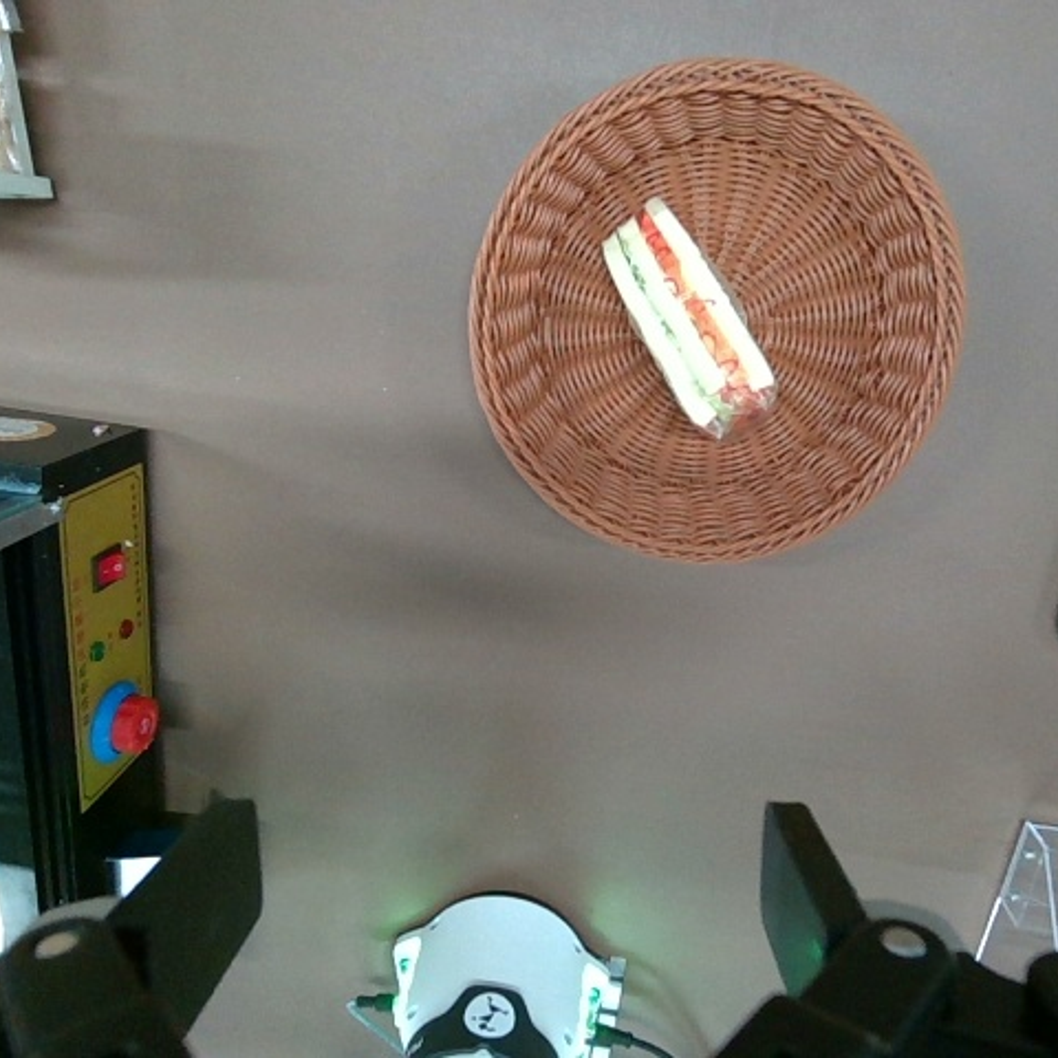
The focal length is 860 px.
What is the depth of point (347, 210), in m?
0.56
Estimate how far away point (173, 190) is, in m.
0.56
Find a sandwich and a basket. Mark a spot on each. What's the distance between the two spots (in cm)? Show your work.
Sandwich: at (688, 316), depth ≈ 47.2 cm
Basket: at (860, 245), depth ≈ 53.1 cm
Offset in the image plane ≈ 13.0 cm
Depth offset = 53.1 - 47.2 = 5.9 cm
Straight-line distance = √(offset in the image plane² + depth offset²) = √(13.0² + 5.9²) = 14.3 cm
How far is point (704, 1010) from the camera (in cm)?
75.6
